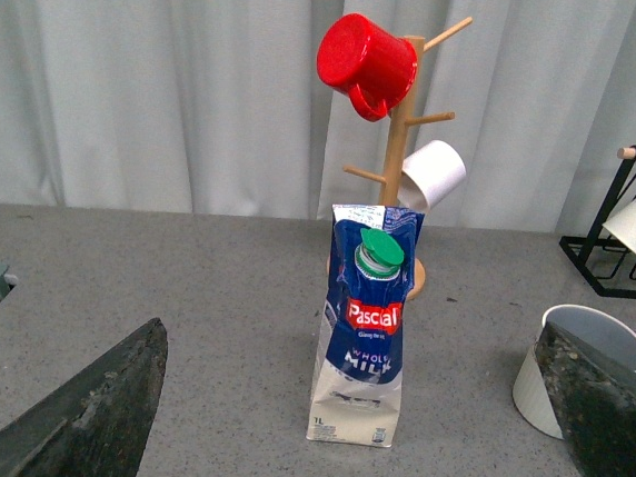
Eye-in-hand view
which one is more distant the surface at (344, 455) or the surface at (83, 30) the surface at (83, 30)
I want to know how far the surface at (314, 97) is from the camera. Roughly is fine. 63 cm
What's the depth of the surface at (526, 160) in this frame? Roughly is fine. 67 cm
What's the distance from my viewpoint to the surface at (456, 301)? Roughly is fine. 56 cm
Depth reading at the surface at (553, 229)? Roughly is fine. 73 cm
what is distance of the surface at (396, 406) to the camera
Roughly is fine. 34 cm
